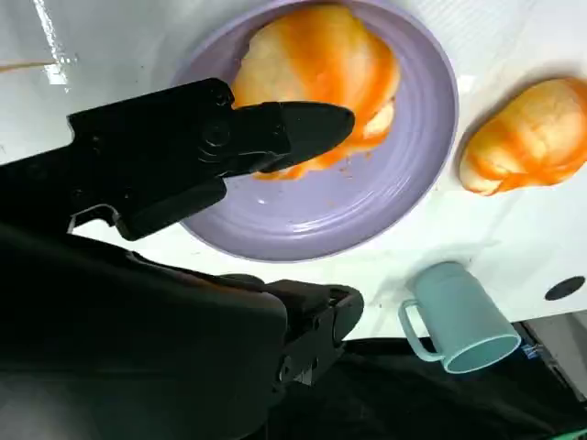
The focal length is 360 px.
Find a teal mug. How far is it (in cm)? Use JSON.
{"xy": [473, 336], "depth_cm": 32.8}
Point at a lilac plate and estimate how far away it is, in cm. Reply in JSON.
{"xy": [316, 215], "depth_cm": 29.0}
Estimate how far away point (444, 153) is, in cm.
25.0
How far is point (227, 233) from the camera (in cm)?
27.0
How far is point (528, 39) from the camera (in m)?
0.231
